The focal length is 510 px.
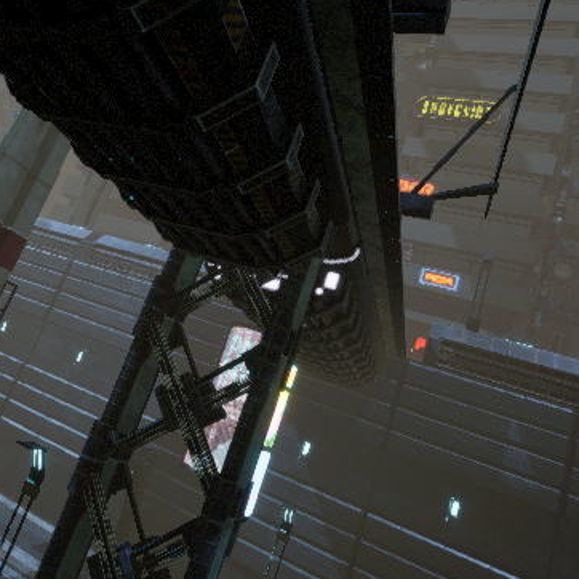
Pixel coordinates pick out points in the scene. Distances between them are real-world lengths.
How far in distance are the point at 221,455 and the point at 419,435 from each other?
8119 millimetres

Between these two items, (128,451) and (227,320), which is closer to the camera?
(128,451)

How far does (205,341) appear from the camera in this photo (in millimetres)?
24281

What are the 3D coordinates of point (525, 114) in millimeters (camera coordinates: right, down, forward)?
(15051, -11521, 34860)

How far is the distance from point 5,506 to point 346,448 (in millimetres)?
15604

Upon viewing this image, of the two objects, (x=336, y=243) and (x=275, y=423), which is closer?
(x=275, y=423)

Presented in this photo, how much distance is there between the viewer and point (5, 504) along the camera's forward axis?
900 inches

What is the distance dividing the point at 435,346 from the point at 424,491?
18.4 ft

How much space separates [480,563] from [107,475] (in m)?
15.0

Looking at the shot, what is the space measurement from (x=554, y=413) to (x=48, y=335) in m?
23.1

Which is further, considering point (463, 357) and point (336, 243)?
point (463, 357)

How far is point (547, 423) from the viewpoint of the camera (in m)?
20.5

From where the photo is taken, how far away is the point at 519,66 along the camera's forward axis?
36.4m

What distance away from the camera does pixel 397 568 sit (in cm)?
1995

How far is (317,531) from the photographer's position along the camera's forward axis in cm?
2077

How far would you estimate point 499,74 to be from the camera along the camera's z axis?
118 feet

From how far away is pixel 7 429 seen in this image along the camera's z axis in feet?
81.0

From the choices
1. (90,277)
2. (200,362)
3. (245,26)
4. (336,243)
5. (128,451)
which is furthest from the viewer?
(90,277)

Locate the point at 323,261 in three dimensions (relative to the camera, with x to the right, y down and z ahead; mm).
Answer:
(668, -631, 11115)

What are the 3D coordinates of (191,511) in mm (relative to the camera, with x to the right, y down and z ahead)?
(-4296, 9298, 22073)

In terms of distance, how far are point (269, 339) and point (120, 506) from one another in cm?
1756

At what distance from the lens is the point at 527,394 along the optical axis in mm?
21288

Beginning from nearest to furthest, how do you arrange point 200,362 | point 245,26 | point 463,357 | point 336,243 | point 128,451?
point 245,26, point 128,451, point 336,243, point 463,357, point 200,362
